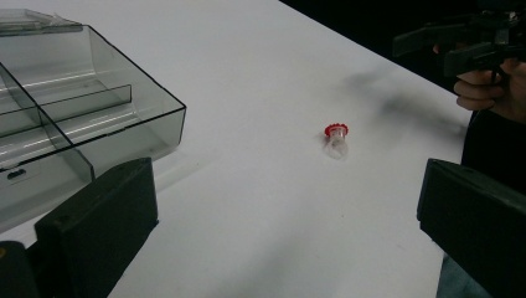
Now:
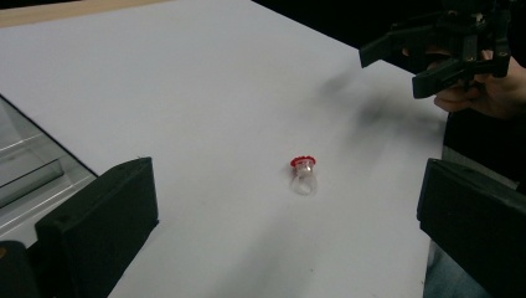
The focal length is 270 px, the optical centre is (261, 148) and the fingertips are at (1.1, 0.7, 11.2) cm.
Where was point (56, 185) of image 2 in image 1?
[116, 111]
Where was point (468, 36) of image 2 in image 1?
[500, 29]
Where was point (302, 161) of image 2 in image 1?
[336, 128]
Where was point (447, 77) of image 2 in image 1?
[478, 56]
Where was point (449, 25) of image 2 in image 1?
[482, 21]
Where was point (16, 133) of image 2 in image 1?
[92, 65]
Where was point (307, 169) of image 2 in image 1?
[340, 135]
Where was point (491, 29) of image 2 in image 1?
[522, 28]
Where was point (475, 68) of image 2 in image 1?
[506, 52]
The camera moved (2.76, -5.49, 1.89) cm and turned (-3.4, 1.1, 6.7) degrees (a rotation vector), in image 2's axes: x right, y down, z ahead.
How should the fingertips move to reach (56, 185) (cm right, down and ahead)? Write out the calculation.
In image 1: (116, 111)
Lens distortion: small
Corrected for the turn = (116, 111) rotated by (3.4, -1.1, -6.7) degrees = (104, 112)
Shift in y = 112 - 185 = -73 px
Pixels from centre = 112 - 148 = -36 px
Depth = (focal length * move down - pixels from centre * move ahead) / shift = (270 * (-5.49) - (-36) * 1.89) / (-73) = (-1482.3 - (-68.04)) / (-73) = -1414.26 / (-73) = 19.4 cm
Right of the camera: about -15.0 cm
Down from the camera: about 2.7 cm
From the fingertips = (right, down, depth) - fingertips = (-15.0, 2.7, 19.4) - (1.1, 0.7, 11.2) = (-16.1, 2.0, 8.2) cm
Between the fingers? no
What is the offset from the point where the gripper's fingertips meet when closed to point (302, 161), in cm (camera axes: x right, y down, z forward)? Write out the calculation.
In image 1: (336, 128)
Lens distortion: small
Corrected for the turn = (336, 128) rotated by (3.4, -1.1, -6.7) degrees = (327, 104)
Shift in y = 104 - 161 = -57 px
Pixels from centre = 104 - 148 = -44 px
Depth = (focal length * move down - pixels from centre * move ahead) / shift = (270 * (-5.49) - (-44) * 1.89) / (-57) = (-1482.3 - (-83.16)) / (-57) = -1399.14 / (-57) = 24.5 cm
Right of the camera = (x - centre x) * depth / focal length = (302 - 261) * 24.5 / 270 = 3.7 cm
Down from the camera = (y - centre y) * depth / focal length = (161 - 148) * 24.5 / 270 = 1.2 cm
From the fingertips = (right, down, depth) - fingertips = (3.7, 1.2, 24.5) - (1.1, 0.7, 11.2) = (2.6, 0.5, 13.3) cm
Between the fingers? no
